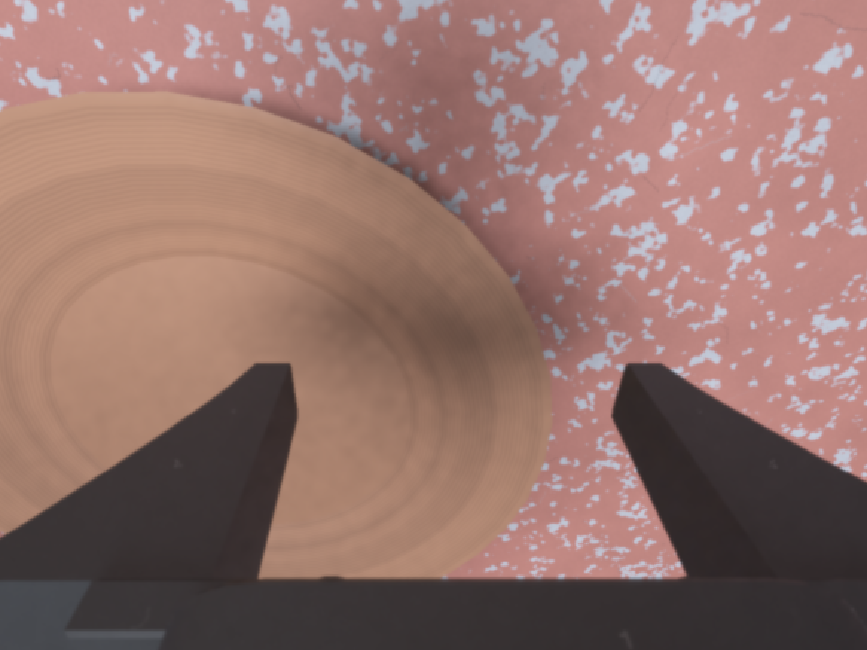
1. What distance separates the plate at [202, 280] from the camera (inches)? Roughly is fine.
7
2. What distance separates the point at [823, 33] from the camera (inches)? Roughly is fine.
5
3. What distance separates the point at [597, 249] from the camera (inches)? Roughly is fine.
6
